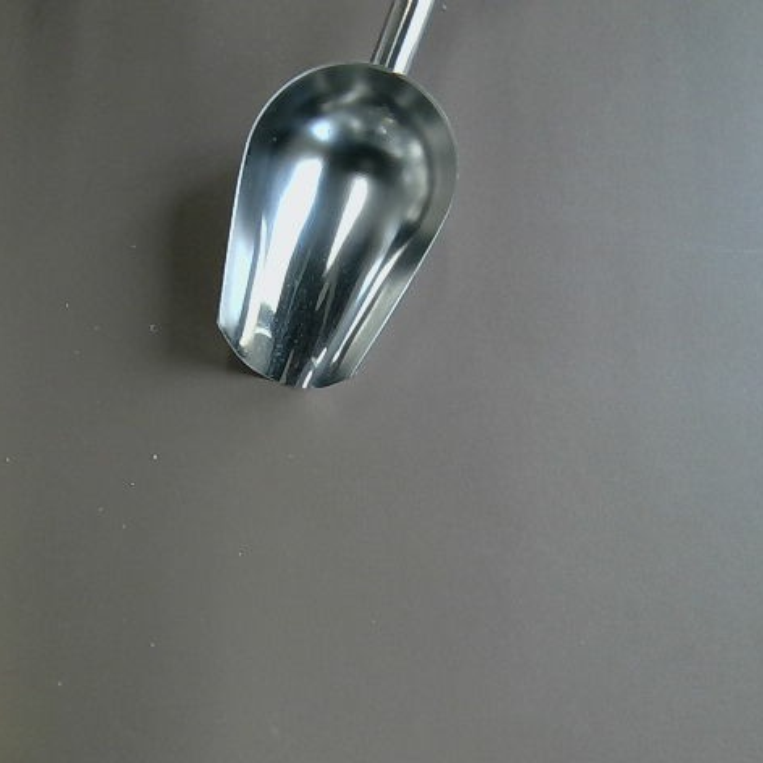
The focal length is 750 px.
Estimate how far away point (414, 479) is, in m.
0.360
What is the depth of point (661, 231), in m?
0.377
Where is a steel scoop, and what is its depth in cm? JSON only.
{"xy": [346, 181], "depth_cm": 35.7}
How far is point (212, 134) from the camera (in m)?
0.384
